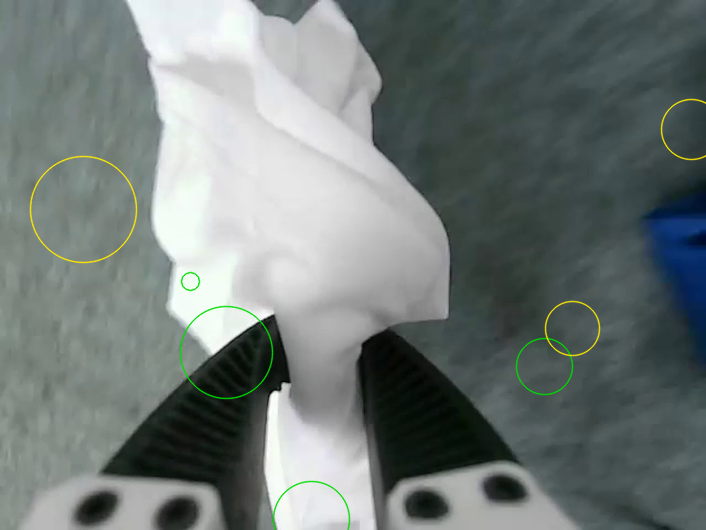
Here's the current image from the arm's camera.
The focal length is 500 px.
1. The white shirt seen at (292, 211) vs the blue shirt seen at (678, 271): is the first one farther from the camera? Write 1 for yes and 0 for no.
0
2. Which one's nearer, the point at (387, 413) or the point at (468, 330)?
the point at (387, 413)
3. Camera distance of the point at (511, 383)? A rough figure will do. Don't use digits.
twenty-two centimetres
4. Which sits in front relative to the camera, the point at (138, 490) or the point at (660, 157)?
the point at (138, 490)
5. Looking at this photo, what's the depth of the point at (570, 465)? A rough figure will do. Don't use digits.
twenty-two centimetres
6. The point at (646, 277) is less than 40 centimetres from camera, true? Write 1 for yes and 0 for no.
1
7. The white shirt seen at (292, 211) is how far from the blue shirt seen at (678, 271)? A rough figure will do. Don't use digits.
fifteen centimetres
